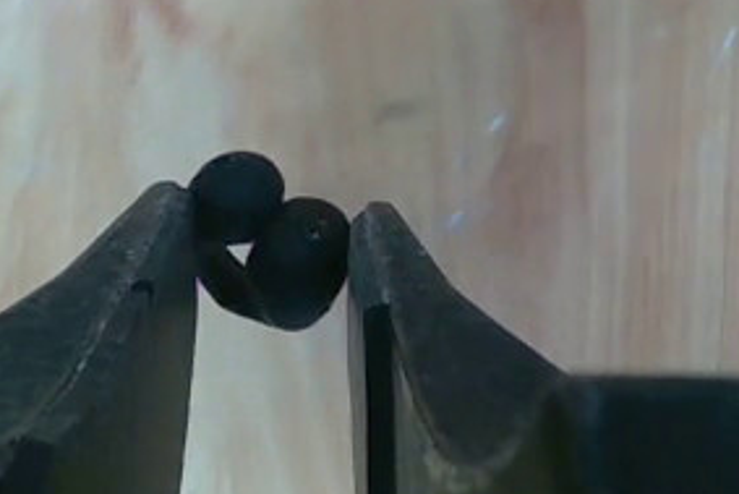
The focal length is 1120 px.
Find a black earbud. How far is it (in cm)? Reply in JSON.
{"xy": [275, 291], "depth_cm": 14.2}
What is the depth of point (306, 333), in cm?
20.6
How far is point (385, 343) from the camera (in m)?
0.094
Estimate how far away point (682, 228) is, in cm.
19.9
